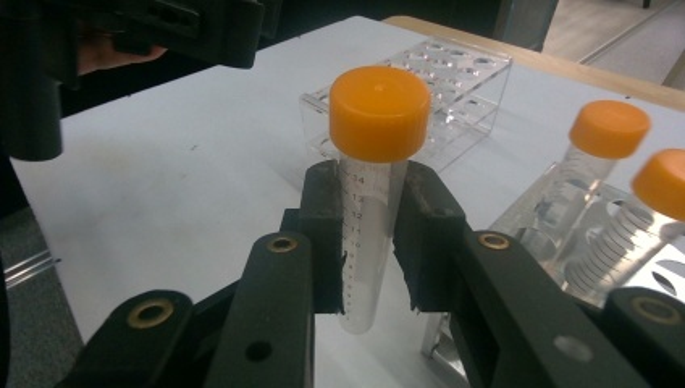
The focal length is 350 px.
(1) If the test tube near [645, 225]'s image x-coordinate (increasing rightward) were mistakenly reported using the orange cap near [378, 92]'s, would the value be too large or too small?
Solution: too small
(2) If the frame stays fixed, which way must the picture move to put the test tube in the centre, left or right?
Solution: left
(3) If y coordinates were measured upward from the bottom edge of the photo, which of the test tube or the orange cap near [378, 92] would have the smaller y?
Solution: the test tube
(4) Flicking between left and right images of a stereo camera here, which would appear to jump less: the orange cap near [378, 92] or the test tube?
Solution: the test tube
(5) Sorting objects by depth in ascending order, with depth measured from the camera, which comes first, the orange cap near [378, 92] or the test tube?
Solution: the orange cap
